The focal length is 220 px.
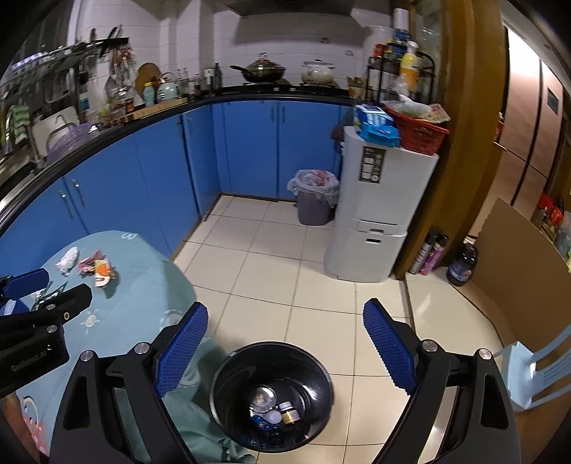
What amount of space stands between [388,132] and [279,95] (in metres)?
0.835

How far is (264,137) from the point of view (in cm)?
129.7

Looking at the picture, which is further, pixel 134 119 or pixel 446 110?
pixel 134 119

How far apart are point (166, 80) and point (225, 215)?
1.140 metres

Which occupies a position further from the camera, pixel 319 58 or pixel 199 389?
pixel 319 58

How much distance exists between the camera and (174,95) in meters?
1.113

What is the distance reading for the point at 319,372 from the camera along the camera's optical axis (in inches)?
14.16

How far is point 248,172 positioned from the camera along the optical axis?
1.492 meters

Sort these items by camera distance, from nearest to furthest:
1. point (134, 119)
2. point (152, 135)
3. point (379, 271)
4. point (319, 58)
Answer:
point (134, 119) < point (152, 135) < point (379, 271) < point (319, 58)

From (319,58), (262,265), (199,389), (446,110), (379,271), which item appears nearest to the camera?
(199,389)

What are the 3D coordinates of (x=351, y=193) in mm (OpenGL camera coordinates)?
(249, 185, -789)

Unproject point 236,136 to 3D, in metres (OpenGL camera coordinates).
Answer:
(-0.326, 0.703, -1.320)

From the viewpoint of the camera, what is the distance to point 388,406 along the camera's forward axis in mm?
599

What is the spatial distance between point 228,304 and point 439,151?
112.2 cm

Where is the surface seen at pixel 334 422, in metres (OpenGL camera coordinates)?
(0.177, -0.648, -0.574)

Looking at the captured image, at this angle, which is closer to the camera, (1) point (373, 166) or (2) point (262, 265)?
(1) point (373, 166)

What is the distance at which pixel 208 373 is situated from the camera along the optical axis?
411mm

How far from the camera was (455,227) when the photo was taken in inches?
34.36

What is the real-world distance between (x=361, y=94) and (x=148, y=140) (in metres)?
1.131

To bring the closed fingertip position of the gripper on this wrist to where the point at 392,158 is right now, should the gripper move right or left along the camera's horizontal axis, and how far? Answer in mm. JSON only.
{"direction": "right", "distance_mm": 358}

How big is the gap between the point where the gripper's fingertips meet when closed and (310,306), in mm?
884

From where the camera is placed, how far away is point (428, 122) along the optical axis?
51.2 centimetres

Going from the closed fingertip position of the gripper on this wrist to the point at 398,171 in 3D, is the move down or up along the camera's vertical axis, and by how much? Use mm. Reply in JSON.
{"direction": "up", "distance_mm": 285}

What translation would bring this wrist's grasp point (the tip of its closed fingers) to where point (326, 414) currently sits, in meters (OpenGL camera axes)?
(0.071, -0.269, -0.166)

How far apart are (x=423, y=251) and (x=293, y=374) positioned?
861mm

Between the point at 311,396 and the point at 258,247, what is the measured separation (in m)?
0.899

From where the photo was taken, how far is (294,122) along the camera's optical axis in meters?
1.197
